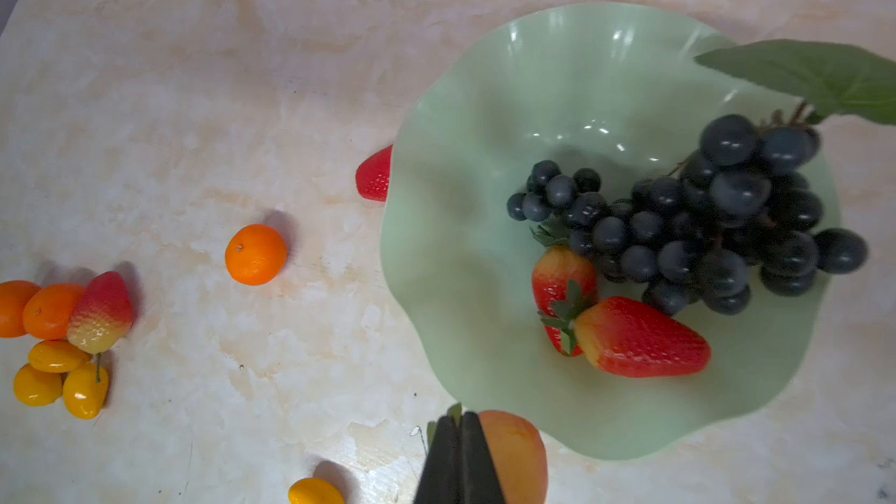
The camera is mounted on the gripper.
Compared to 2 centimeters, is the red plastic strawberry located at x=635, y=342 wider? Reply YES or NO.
YES.
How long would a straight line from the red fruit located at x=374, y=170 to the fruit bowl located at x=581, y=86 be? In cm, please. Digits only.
14.9
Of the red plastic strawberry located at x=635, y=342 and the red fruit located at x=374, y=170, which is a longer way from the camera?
red fruit
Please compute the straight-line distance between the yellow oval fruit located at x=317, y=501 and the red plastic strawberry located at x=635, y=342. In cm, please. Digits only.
21.3
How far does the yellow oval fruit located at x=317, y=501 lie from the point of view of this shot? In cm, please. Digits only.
22.7
